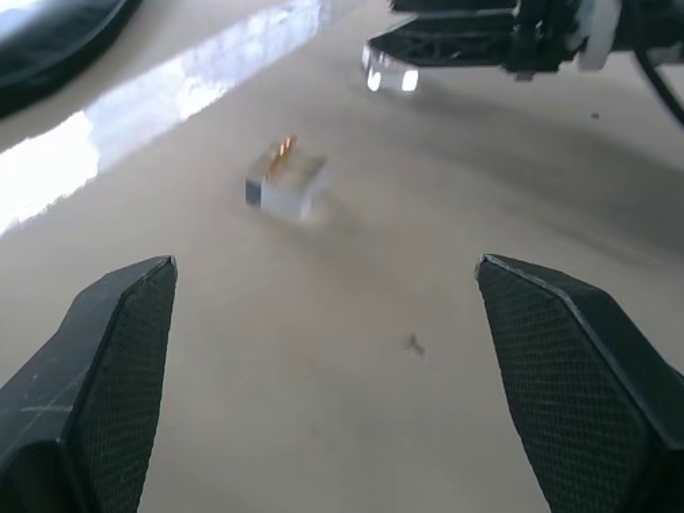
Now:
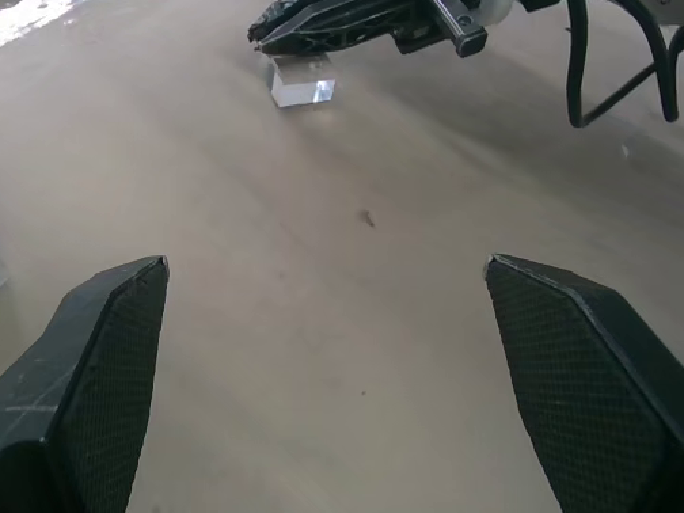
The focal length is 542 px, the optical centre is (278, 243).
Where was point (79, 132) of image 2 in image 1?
[63, 276]
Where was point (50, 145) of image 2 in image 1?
[29, 294]
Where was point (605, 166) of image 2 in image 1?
out of view
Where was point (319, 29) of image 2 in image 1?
moved
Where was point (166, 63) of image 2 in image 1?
[162, 193]
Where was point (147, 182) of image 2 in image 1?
hidden
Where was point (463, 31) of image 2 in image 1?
moved
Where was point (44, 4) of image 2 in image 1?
[33, 149]
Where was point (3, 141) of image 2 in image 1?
out of view
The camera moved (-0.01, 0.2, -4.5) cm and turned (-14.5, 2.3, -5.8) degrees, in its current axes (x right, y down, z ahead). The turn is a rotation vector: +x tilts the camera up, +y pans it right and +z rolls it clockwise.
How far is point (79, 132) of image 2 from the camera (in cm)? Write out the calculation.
Same point in image 1: (63, 276)
Lens distortion: small
With the camera's turn undone = (63, 276) rotated by (14.5, -2.3, 5.8) degrees = (37, 113)
Shift in x = 37 − 79 = -42 px
Pixels from centre = 37 − 278 = -241 px
Depth = (focal length × move right − pixels from centre × move ahead) / shift = (542 × (-0.01) − (-241) × (-4.5)) / (-42) = (-5.42 − 1084.5) / (-42) = -1089.92 / (-42) = 26.0 cm
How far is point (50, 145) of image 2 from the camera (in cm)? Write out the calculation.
Same point in image 1: (29, 294)
Lens distortion: small
With the camera's turn undone = (29, 294) rotated by (14.5, -2.3, 5.8) degrees = (1, 128)
Shift in x = 1 − 50 = -49 px
Pixels from centre = 1 − 278 = -277 px
Depth = (focal length × move right − pixels from centre × move ahead) / shift = (542 × (-0.01) − (-277) × (-4.5)) / (-49) = (-5.42 − 1246.5) / (-49) = -1251.92 / (-49) = 25.5 cm
